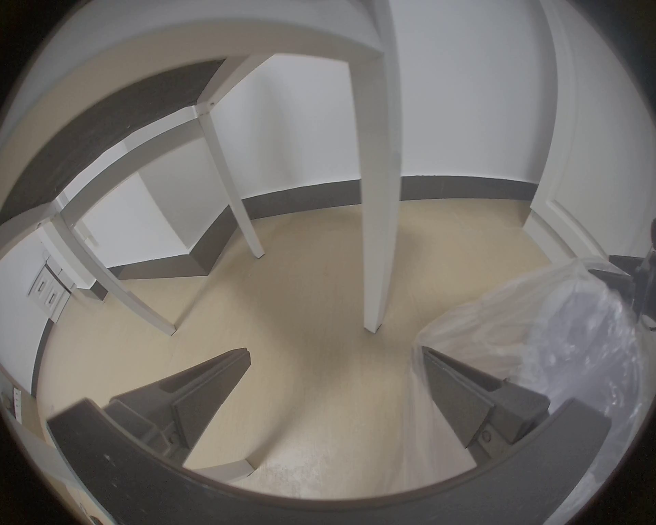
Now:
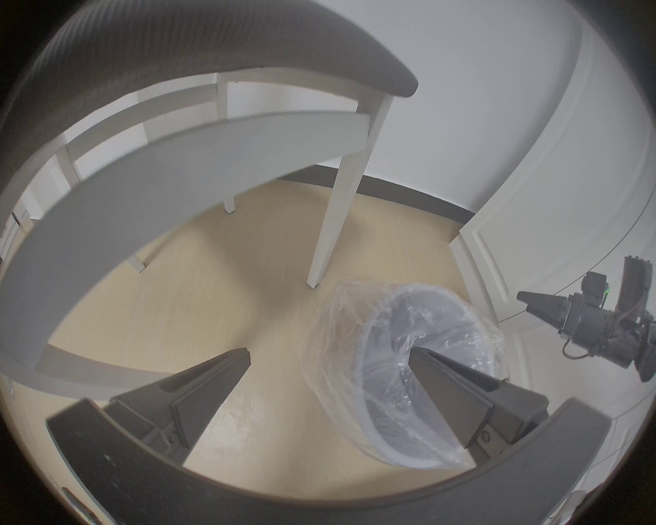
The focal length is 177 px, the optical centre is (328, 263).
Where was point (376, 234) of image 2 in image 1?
[438, 240]
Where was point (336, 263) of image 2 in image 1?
[399, 290]
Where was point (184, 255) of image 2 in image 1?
[213, 312]
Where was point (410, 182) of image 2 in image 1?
[455, 169]
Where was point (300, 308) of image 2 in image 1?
[361, 365]
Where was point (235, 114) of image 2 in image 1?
[243, 154]
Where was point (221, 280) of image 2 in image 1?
[254, 339]
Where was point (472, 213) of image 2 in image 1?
[533, 185]
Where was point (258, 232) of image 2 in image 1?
[294, 272]
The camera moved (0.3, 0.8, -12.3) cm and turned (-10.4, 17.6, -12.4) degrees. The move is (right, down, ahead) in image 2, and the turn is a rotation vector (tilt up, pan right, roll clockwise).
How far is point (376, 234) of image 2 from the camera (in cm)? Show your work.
Match in image 1: (438, 240)
Lens distortion: too large to triangulate
Depth ≈ 62.2 cm
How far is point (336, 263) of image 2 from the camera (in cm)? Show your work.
Match in image 1: (399, 290)
Lens distortion: small
Corrected for the turn = (399, 290) rotated by (10.4, -17.6, 12.4) degrees = (337, 265)
Shift in y = 265 − 263 = 2 px, too small to triangulate
Depth ≈ 51.2 cm
